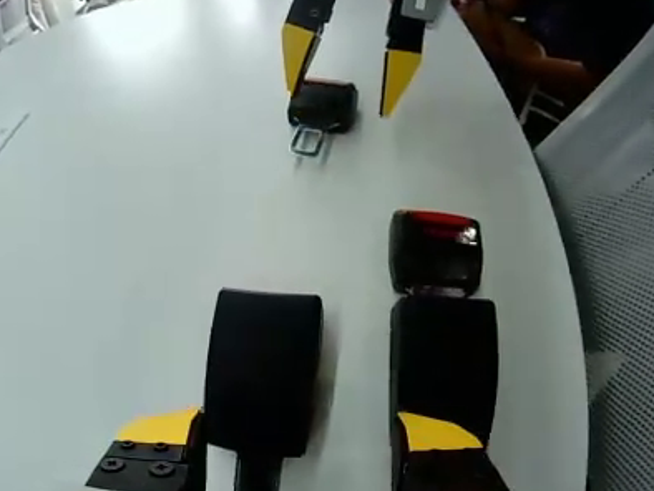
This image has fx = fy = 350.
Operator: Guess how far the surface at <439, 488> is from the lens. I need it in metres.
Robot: About 0.063 m.
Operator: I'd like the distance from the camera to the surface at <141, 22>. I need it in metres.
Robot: I'd say 0.417 m.
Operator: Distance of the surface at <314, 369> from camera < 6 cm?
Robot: Nope
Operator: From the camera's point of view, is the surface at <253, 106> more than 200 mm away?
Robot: Yep
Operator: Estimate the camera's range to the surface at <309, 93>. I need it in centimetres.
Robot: Maybe 24.6 cm.
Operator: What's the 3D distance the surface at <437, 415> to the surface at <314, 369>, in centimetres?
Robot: roughly 5.6 cm
